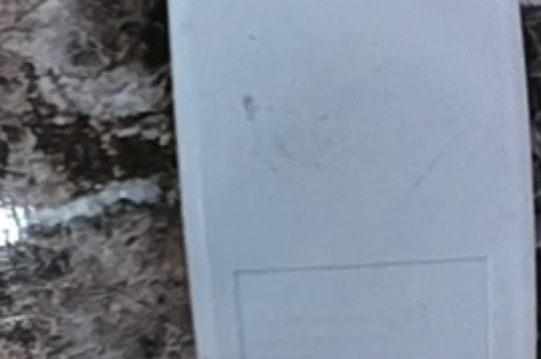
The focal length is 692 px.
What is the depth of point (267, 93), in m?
0.101
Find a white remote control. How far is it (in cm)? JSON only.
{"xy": [354, 216], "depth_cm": 10.0}
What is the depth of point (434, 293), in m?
0.100
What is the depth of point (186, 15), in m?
0.102
